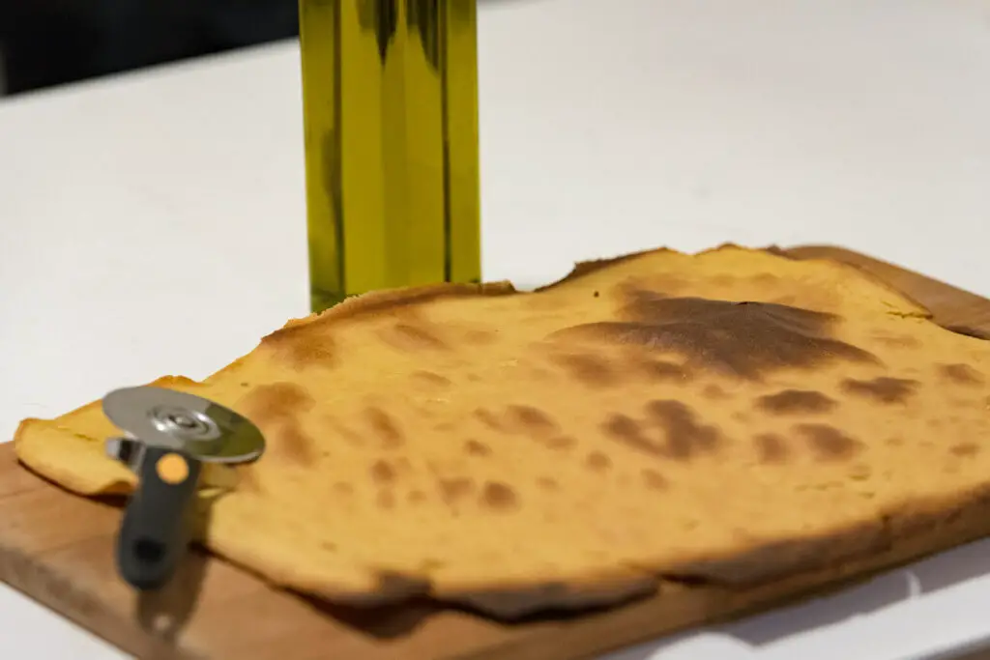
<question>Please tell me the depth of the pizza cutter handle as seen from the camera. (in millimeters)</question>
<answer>Approximately 1120mm.</answer>
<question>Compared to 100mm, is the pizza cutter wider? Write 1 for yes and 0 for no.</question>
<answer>0</answer>
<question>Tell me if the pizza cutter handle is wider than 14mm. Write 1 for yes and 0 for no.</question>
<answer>1</answer>
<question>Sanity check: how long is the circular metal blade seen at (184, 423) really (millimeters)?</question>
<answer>Approximately 90mm.</answer>
